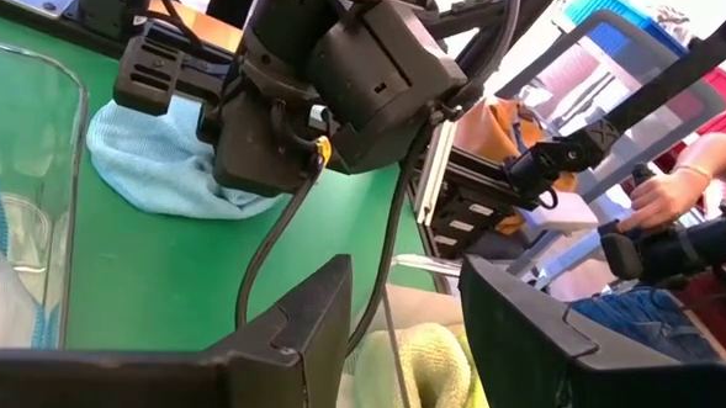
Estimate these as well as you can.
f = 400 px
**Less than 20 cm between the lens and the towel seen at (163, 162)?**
no

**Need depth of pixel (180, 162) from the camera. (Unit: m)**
Maybe 0.308 m.

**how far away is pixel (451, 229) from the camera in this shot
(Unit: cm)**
Roughly 65.0 cm.

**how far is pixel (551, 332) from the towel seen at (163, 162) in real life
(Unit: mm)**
Best guess: 305 mm.

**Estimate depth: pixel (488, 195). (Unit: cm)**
Pixel (488, 195) sits about 61.9 cm away.

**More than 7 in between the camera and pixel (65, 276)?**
yes

